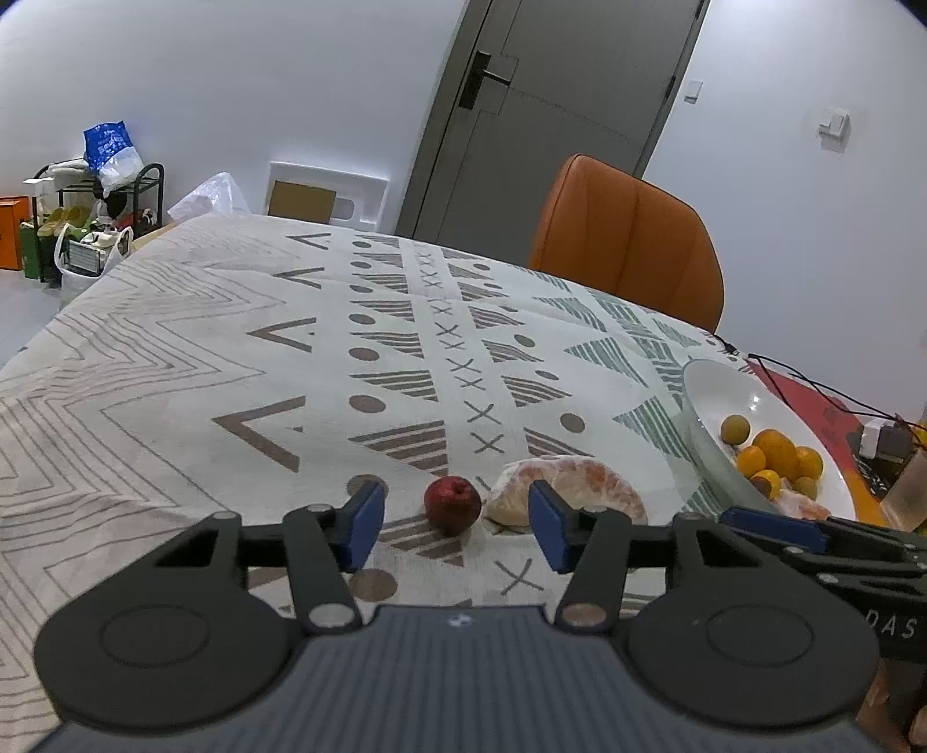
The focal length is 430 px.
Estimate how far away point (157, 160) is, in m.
1.215
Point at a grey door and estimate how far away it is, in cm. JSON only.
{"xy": [539, 110], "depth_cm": 135.1}
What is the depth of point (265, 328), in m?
0.248
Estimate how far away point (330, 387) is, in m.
0.221
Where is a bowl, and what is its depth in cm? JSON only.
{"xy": [710, 406], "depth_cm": 32.9}
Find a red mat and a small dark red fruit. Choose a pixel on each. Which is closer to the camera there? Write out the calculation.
Red mat: pixel (811, 400), depth ~ 54.9 cm
Small dark red fruit: pixel (452, 503), depth ~ 17.5 cm
Comparison: 17.5 < 54.9
Answer: small dark red fruit
